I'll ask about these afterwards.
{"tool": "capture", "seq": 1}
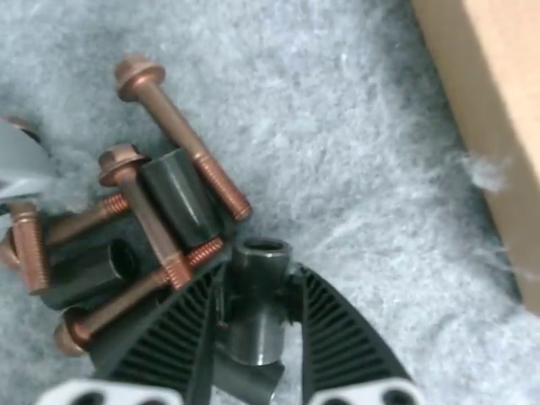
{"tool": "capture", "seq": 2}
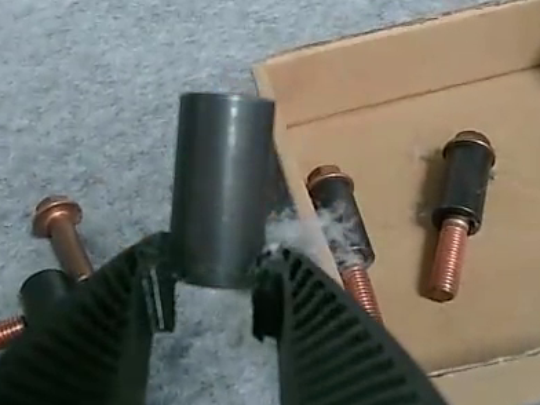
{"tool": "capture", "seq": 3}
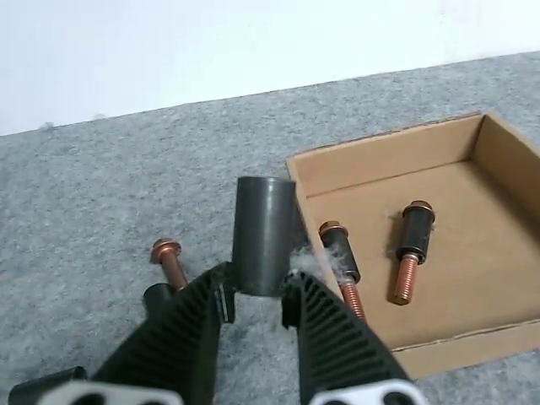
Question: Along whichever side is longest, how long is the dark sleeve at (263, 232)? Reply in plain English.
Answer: The object referred to as the dark sleeve at (263, 232) is roughly 3.9 cm long.

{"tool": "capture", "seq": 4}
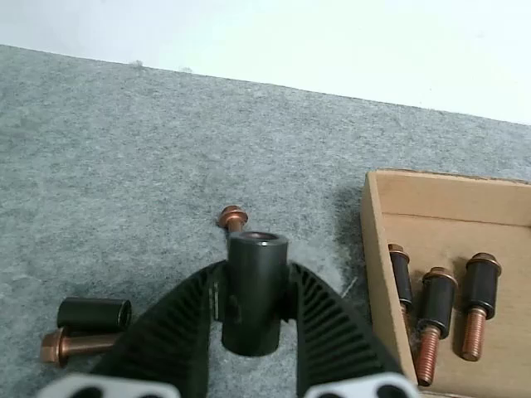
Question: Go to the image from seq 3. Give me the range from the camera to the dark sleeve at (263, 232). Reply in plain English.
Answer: The dark sleeve at (263, 232) sits 12.6 cm from the camera.

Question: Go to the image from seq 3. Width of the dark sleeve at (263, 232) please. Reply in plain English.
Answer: To fit around the dark sleeve at (263, 232), the fingers should spread 2.0 cm.

